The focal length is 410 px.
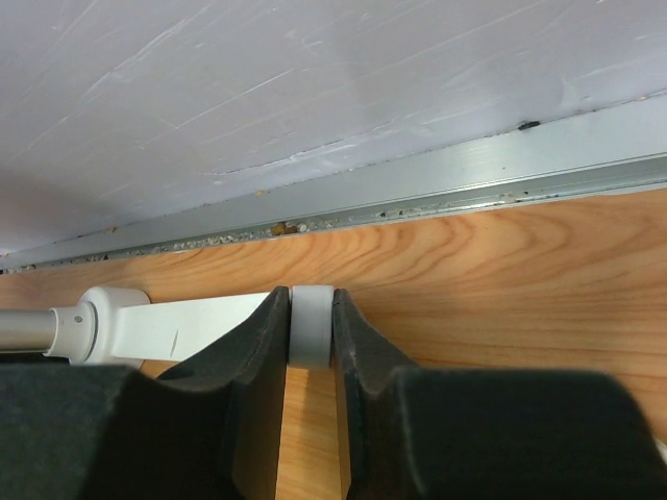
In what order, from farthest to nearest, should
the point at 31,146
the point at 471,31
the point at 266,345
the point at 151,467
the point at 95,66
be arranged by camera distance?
the point at 31,146
the point at 95,66
the point at 471,31
the point at 266,345
the point at 151,467

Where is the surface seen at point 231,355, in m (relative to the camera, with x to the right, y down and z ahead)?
(-0.021, 0.023, 0.086)

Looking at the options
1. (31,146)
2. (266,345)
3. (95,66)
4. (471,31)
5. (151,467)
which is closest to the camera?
(151,467)

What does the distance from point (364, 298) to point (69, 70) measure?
142 millimetres

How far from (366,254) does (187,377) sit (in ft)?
0.328

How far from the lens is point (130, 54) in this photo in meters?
0.140

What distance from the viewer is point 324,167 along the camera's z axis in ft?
0.673

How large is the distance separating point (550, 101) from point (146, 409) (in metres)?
0.151

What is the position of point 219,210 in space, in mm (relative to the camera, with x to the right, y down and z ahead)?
(-75, -25, 272)

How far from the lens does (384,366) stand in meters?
0.080

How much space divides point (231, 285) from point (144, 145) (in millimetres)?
84

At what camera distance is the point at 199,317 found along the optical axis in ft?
0.632

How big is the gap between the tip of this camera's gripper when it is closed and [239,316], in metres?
0.044

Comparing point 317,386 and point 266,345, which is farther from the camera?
point 317,386

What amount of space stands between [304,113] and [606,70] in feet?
0.337

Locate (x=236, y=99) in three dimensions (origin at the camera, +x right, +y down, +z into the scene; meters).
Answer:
(-0.037, -0.058, 0.158)

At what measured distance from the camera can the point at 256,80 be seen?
14.6 cm

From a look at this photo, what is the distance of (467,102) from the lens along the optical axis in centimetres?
14.4

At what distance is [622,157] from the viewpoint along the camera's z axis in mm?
130

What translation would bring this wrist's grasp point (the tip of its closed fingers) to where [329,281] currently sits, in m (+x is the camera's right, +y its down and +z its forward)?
(0.006, -0.005, 0.020)

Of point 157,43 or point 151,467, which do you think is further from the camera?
point 157,43

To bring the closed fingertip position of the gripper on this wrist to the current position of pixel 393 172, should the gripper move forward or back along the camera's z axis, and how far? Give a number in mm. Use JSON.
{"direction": "forward", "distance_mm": 38}

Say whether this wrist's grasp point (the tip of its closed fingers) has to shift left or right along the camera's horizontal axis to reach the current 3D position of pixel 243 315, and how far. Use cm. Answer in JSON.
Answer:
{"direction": "left", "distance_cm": 3.1}

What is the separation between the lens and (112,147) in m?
0.211

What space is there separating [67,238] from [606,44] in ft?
1.644

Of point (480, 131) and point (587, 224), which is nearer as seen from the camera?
point (587, 224)

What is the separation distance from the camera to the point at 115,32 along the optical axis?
0.131 metres
